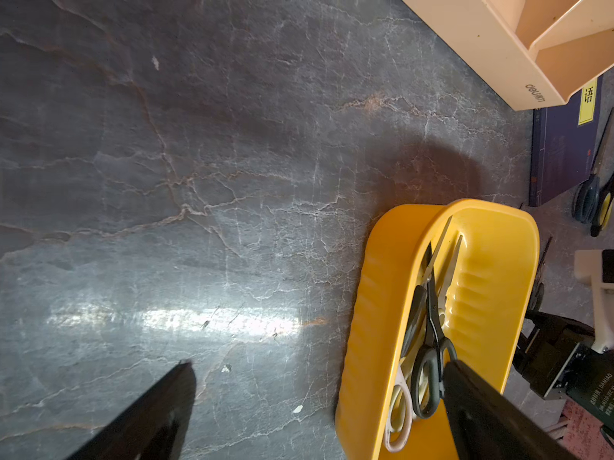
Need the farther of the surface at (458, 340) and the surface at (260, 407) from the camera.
the surface at (458, 340)
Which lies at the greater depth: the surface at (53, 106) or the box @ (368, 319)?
the box @ (368, 319)
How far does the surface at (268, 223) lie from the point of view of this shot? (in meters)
0.18 meters
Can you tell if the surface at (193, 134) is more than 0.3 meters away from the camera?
no
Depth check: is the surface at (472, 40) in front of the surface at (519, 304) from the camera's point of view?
yes
